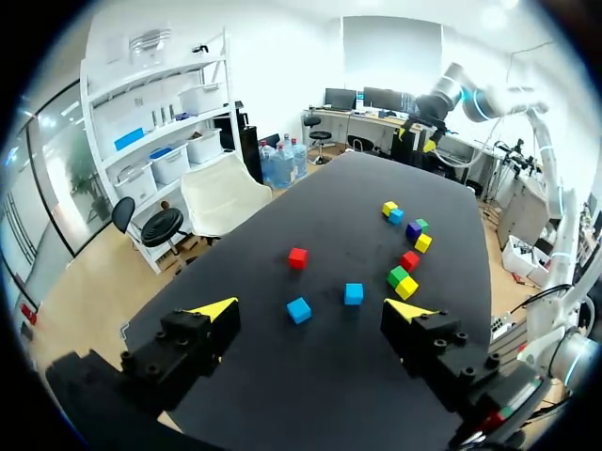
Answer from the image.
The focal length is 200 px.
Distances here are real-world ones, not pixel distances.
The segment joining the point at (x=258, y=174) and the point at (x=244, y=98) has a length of 97 centimetres.
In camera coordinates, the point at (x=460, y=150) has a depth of 211 centimetres.
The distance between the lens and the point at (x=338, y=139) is 337 centimetres.
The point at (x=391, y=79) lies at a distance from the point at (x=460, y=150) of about 155 centimetres.
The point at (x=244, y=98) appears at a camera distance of 185 centimetres.
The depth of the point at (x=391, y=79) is 230 centimetres.
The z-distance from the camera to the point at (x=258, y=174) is 211 centimetres.
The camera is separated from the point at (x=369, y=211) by 56 centimetres.
